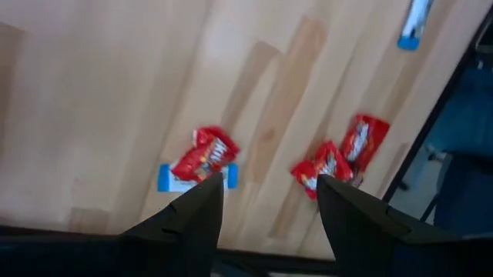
Quick check: fingertips to the red candy packet at pixel (368,128), along the approach axis, how far? Report lengths in inches. It's 9.6 inches.
How far left or right of the fingertips is the red candy packet at pixel (368,128)? Report lengths in inches. It's 6.3 inches to the right.
